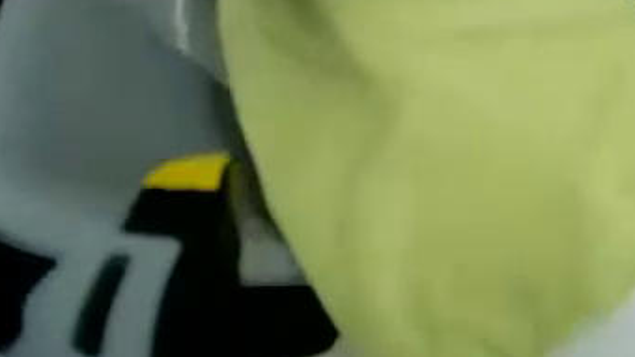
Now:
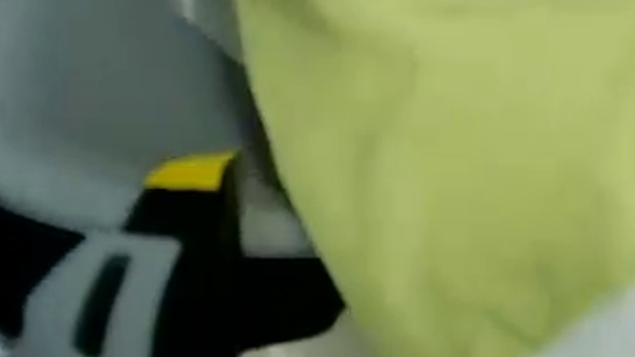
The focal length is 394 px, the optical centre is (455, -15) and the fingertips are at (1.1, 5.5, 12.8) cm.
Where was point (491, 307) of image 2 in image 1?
[480, 333]
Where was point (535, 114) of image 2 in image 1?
[516, 141]
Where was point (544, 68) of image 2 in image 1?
[524, 95]
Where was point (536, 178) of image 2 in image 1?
[518, 204]
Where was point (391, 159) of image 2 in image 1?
[377, 185]
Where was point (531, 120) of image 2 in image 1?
[512, 147]
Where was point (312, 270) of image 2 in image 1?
[303, 297]
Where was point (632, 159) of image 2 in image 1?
[613, 183]
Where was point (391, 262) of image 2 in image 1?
[379, 285]
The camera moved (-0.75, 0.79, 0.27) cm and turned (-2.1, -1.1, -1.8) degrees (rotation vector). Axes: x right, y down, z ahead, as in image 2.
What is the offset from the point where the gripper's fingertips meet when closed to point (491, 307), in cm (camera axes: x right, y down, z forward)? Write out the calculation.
In image 1: (480, 333)
Lens distortion: too large to triangulate
Estimated depth ≈ 11.7 cm
Right of the camera ≈ 1.4 cm
Down from the camera ≈ 12.8 cm
From the fingertips = (right, down, depth) - fingertips = (1.4, 12.8, 11.7) - (1.1, 5.5, 12.8) = (0.3, 7.3, -1.1) cm
If I closed now, would that point be between the fingertips? no
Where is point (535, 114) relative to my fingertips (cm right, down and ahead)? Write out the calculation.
In image 1: (516, 141)
Lens distortion: small
Corrected for the turn = (516, 141) rotated by (2.1, 1.1, 1.8) degrees = (518, 127)
Shift in x = 518 - 535 = -17 px
Pixels from centre = 518 - 455 = 63 px
Depth = (focal length * move right - pixels from centre * move ahead) / shift = (394 * (-0.75) - 63 * 0.27) / (-17) = (-295.5 - 17.01) / (-17) = -312.51 / (-17) = 18.4 cm
Right of the camera ≈ 3.9 cm
Down from the camera ≈ 6.4 cm
From the fingertips = (right, down, depth) - fingertips = (3.9, 6.4, 18.4) - (1.1, 5.5, 12.8) = (2.8, 0.9, 5.6) cm
If I closed now, would that point be between the fingertips? no
